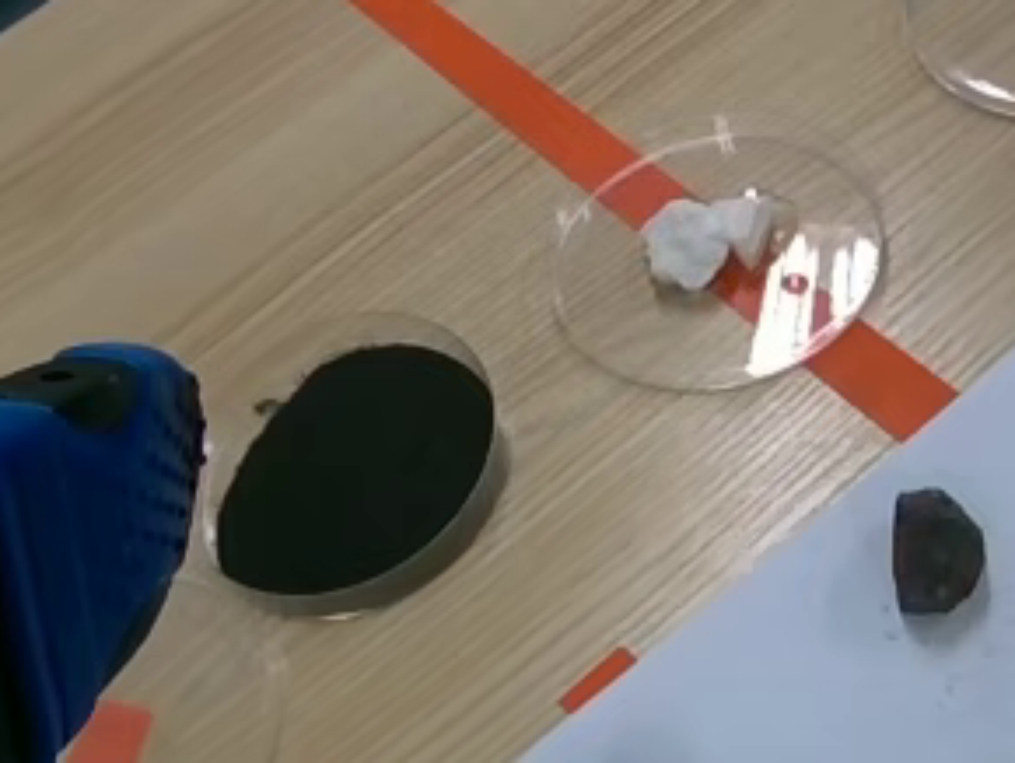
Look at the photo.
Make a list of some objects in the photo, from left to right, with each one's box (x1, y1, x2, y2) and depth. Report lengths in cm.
- clear petri dish: [200, 312, 511, 620]; 34.8 cm
- petri dish with black powder: [206, 315, 508, 616]; 36.2 cm
- clear petri dish: [553, 122, 886, 392]; 36.2 cm
- white chunk: [640, 200, 732, 290]; 36.2 cm
- white chunk: [710, 192, 788, 270]; 36.2 cm
- dark rock: [892, 490, 987, 616]; 29.1 cm

